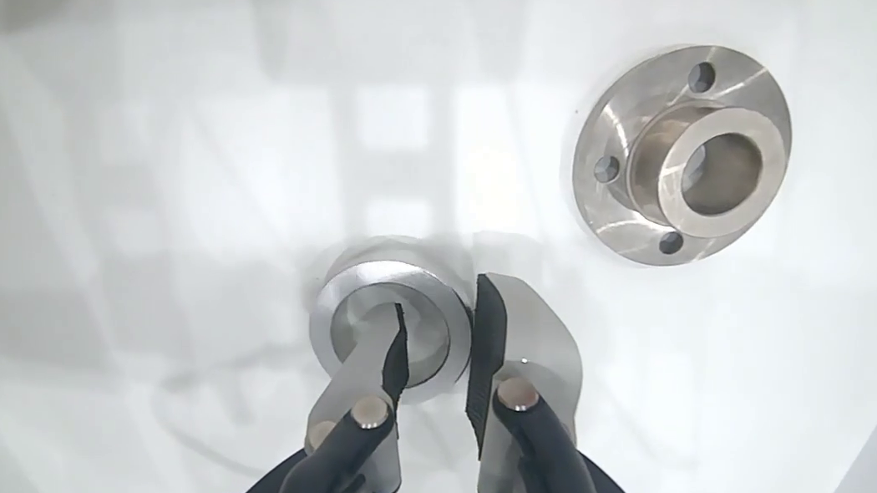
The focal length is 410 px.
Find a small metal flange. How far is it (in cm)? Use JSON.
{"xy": [683, 149], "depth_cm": 9.2}
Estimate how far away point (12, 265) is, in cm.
13.3
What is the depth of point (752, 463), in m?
0.163
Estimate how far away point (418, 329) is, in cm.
12.7
